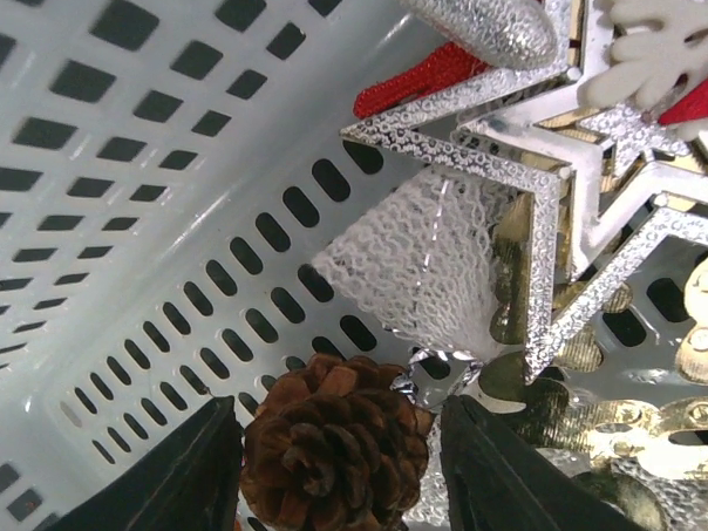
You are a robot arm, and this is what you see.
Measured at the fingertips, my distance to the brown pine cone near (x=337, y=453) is 0.5 in.
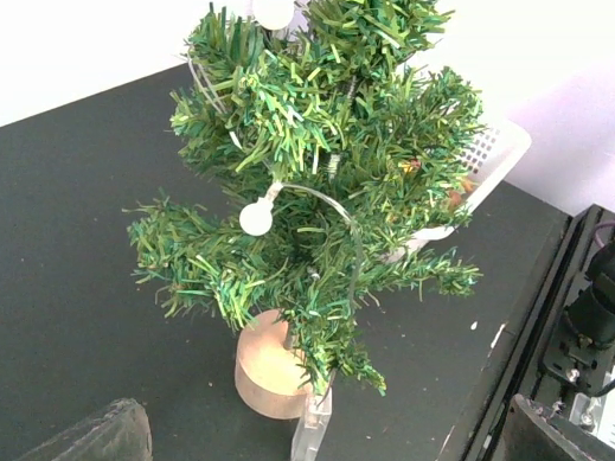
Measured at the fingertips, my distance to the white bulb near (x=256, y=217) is 5.6 in.
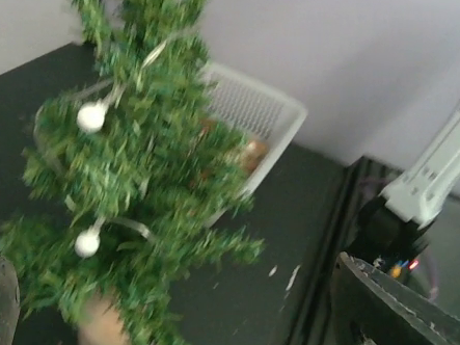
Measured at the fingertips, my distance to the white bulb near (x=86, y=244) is 7.5 in.
